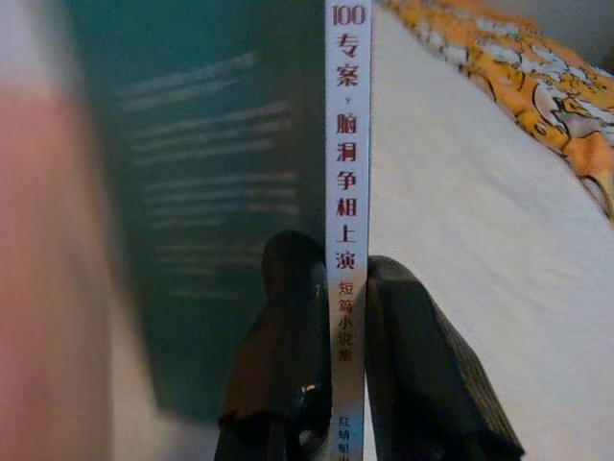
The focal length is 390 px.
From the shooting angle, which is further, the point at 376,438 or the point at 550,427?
the point at 550,427

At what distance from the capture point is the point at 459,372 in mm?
62

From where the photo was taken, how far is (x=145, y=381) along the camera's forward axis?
19.7cm

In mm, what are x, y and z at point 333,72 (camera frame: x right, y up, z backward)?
(4, 30, -72)

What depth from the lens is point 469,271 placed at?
0.368 metres

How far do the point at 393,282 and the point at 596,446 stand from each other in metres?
0.305

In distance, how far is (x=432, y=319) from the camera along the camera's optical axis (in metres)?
0.069

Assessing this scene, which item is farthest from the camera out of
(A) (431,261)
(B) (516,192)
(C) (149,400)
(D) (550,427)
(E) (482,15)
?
(E) (482,15)

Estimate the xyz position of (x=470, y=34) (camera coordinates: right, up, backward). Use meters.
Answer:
(0.397, 0.495, -0.970)

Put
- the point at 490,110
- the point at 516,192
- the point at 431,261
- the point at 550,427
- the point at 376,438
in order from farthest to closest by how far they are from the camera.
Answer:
the point at 490,110
the point at 516,192
the point at 431,261
the point at 550,427
the point at 376,438

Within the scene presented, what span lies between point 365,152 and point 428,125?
1.772 ft

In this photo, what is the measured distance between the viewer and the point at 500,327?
1.075 ft

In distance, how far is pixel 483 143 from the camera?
583mm

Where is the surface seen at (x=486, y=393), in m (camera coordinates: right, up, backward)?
(0.028, -0.026, -0.062)

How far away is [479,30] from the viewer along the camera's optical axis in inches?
40.20

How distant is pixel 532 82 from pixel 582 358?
0.652 metres

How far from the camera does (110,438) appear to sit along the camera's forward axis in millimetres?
181

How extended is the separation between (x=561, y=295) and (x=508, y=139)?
32.5 cm

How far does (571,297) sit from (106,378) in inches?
16.17

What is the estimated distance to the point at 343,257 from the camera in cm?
8.2

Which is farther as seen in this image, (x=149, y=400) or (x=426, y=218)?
(x=426, y=218)

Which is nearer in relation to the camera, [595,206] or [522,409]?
[522,409]

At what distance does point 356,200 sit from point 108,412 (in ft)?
0.586
